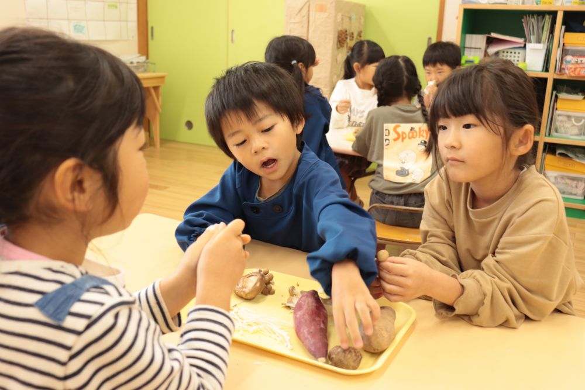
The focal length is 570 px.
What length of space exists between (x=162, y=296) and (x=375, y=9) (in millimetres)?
4346

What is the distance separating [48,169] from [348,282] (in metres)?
0.49

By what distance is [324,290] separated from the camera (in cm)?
95

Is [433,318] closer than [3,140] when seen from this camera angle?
No

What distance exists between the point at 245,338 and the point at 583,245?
3025 millimetres

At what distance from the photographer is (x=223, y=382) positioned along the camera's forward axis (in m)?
0.69

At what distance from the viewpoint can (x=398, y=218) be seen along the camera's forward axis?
231 centimetres

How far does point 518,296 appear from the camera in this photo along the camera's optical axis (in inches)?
41.7

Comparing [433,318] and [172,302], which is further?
[433,318]

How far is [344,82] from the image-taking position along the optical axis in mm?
3779

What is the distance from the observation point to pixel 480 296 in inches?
41.1

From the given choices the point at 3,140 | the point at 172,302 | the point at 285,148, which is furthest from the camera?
the point at 285,148

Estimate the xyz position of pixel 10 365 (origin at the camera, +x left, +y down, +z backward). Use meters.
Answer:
(0.28, 0.17, -0.56)

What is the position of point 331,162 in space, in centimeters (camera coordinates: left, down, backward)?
(-16, -14, -238)

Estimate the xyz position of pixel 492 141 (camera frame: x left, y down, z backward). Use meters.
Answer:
(-0.41, -0.11, -1.16)

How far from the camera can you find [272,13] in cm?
511

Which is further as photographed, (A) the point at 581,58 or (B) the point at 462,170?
(A) the point at 581,58

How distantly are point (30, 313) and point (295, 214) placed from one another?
90 centimetres

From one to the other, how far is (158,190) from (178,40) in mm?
2115

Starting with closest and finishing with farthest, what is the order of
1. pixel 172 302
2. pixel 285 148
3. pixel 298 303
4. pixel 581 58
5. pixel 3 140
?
pixel 3 140 → pixel 172 302 → pixel 298 303 → pixel 285 148 → pixel 581 58

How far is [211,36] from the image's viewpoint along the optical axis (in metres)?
5.48

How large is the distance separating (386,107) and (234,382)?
2.00 m

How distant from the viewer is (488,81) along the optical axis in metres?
1.17
